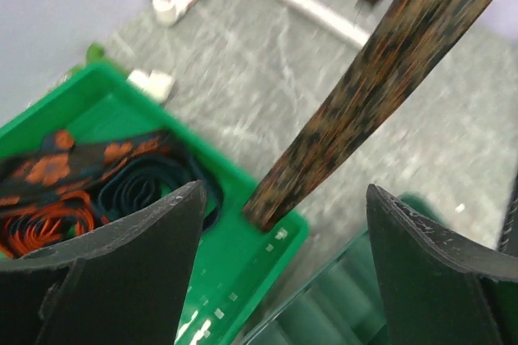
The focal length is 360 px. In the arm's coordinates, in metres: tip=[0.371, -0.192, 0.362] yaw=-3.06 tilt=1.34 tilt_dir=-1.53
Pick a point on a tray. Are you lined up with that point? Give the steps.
Tray: at (281, 238)
Where the gripper would land, going straight down: (254, 277)
Offset right in the image ~ 0.032 m
Offset up in the image ~ 0.049 m
Image right, in the arm's axes = (cos(yaw), sin(yaw)) = (cos(-3.06), sin(-3.06)) = (-0.997, -0.082)
Image up, in the arm's axes = (-sin(yaw), cos(yaw)) = (0.082, -0.997)
Move = offset right * image right + offset up * image up = 0.032 * (-0.997, -0.082) + 0.049 * (0.082, -0.997) = (-0.028, -0.051) m
New position = tip + move = (0.371, -0.192) + (-0.028, -0.051) = (0.343, -0.243) m
Length of the move = sqrt((-0.028)**2 + (-0.051)**2) = 0.058 m
Lined up (within 0.02 m)? 0.058 >= 0.02, so no
